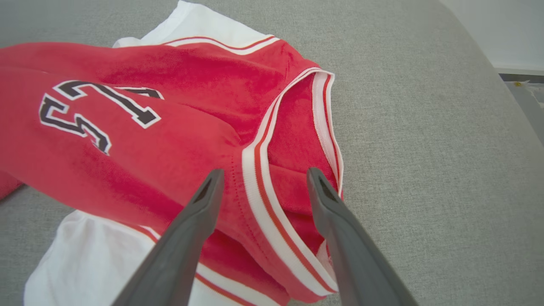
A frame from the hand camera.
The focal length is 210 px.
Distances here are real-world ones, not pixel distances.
The spot at pixel (416,245) lies at a distance from the spot at pixel (420,262) of about 1.2 centimetres.
The camera depth at the spot at pixel (247,290) is 12.6 centimetres.
Weighing the spot at pixel (132,113) against the spot at pixel (420,262) for camera distance, the nearer is the spot at pixel (132,113).
The distance between the lens and the spot at pixel (416,245) is 15.9 centimetres.
Looking at the spot at pixel (235,195) and the spot at pixel (491,260), what sits nearer the lens is the spot at pixel (235,195).
The spot at pixel (233,41) appears at a camera distance of 20.0 centimetres.
The spot at pixel (132,113) lies at a distance from the spot at pixel (235,195) of about 8.7 centimetres.
The spot at pixel (491,260) lies at a distance from the spot at pixel (247,290) of about 19.5 centimetres.
